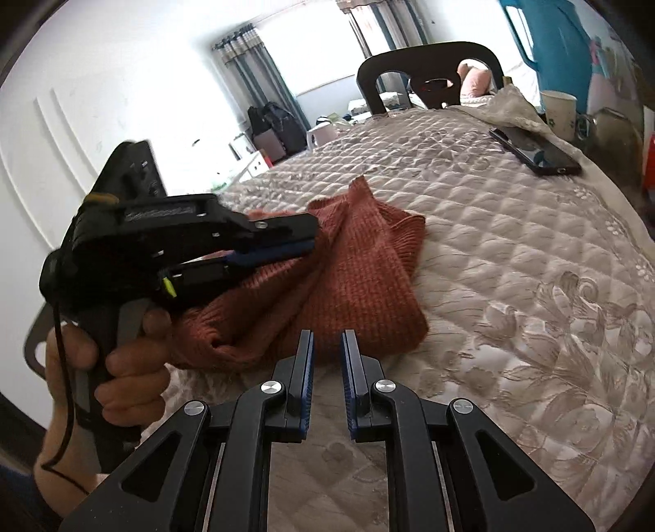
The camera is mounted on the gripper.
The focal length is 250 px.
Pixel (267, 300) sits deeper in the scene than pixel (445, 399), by 5 cm.
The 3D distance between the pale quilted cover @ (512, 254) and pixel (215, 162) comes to 305 cm.
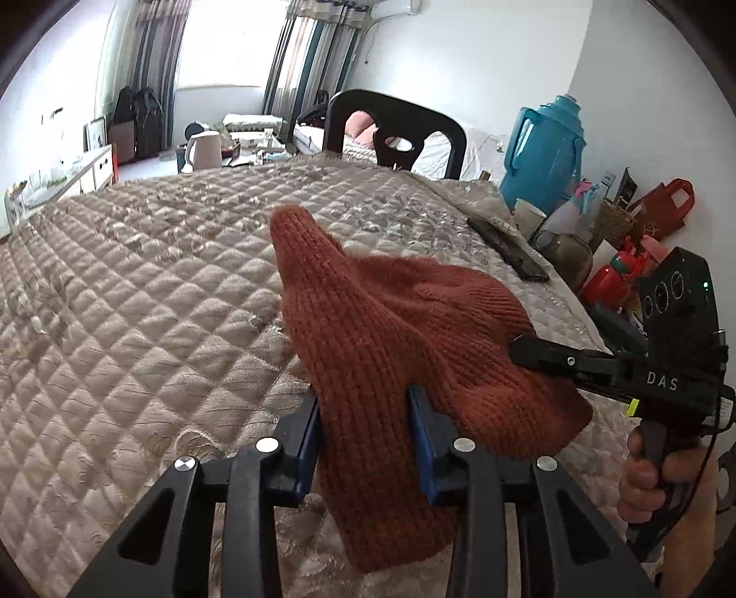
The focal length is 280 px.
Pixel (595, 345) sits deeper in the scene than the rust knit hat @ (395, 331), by 17 cm.
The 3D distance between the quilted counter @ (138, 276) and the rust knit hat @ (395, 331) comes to 23 cm.
